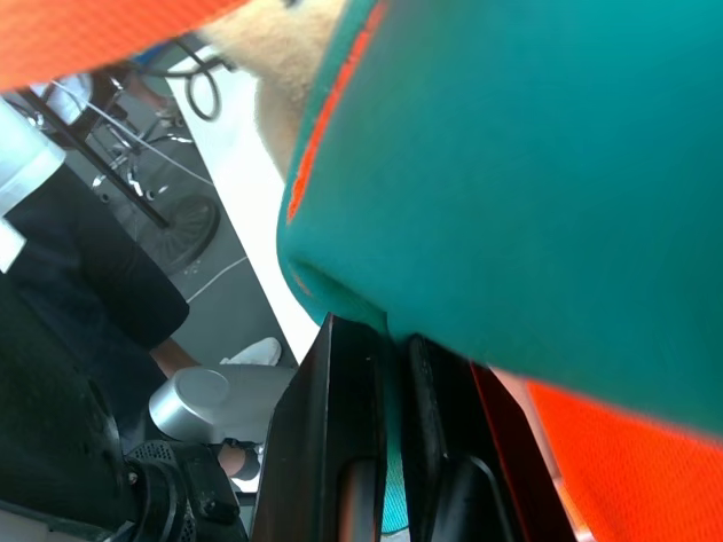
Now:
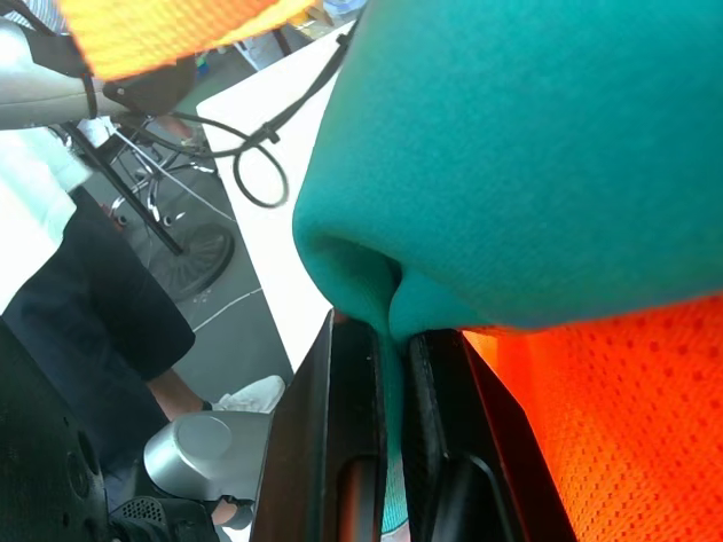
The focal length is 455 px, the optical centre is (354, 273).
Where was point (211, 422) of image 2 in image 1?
[209, 374]
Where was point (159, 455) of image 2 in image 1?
[163, 406]
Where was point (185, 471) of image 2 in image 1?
[188, 418]
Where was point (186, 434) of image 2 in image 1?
[186, 386]
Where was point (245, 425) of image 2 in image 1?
[243, 376]
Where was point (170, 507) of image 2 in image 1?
[178, 448]
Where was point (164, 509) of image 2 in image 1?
[173, 449]
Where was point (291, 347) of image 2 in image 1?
[276, 296]
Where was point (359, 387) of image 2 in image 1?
on the gripper
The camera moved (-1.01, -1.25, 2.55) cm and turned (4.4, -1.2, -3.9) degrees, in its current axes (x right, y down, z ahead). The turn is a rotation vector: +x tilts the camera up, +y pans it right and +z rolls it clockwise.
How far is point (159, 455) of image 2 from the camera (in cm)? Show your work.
Same point in image 1: (163, 406)
Lens distortion: small
With the camera's turn undone = (163, 406) rotated by (-4.4, 1.2, 3.9) degrees = (160, 430)
Shift in y = 430 − 455 = -25 px
Pixels from centre = 430 − 273 = 157 px
Depth = (focal length × move down − pixels from centre × move ahead) ÷ shift = (455 × (-1.25) − 157 × 2.55) ÷ (-25) = (-568.75 − 400.35) ÷ (-25) = -969.1 ÷ (-25) = 38.8 cm
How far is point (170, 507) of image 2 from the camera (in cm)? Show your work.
Same point in image 1: (178, 448)
Lens distortion: small
With the camera's turn undone = (178, 448) rotated by (-4.4, 1.2, 3.9) degrees = (170, 475)
Shift in y = 475 − 507 = -32 px
Pixels from centre = 475 − 273 = 202 px
Depth = (focal length × move down − pixels from centre × move ahead) ÷ shift = (455 × (-1.25) − 202 × 2.55) ÷ (-32) = (-568.75 − 515.1) ÷ (-32) = -1083.85 ÷ (-32) = 33.9 cm
